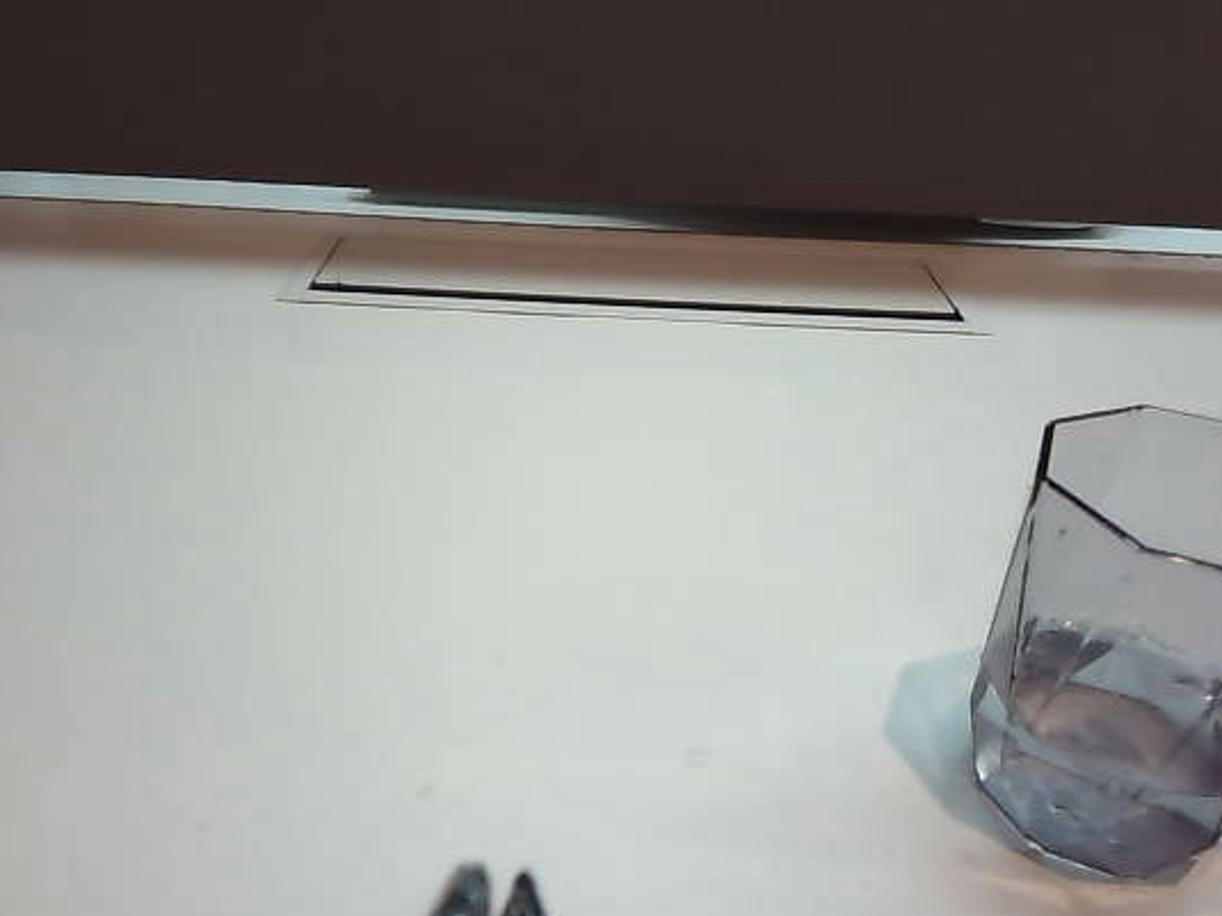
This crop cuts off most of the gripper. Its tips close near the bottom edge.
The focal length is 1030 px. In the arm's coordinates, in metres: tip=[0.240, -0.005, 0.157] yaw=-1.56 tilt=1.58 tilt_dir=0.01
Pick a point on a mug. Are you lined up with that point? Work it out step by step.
Mug: at (1140, 697)
Spot straight below the gripper: below the picture
Error right in the picture ≈ 0.134 m
Error up in the picture ≈ 0.125 m
Picture right, in the arm's axes = (cos(yaw), sin(yaw)) = (cos(-1.56), sin(-1.56)) = (0.011, -1.000)
Picture up, in the arm's axes = (-sin(yaw), cos(yaw)) = (1.000, 0.011)
Move = error right × picture right + error up × picture up = 0.134 × (0.011, -1.000) + 0.125 × (1.000, 0.011) = (0.126, -0.133) m
Target = tip + move = (0.240, -0.005) + (0.126, -0.133) = (0.366, -0.138) m
Length of the move = √(0.126² + (-0.133)²) = 0.183 m
Lined up (within 0.02 m)? 0.183 ≥ 0.02, so no
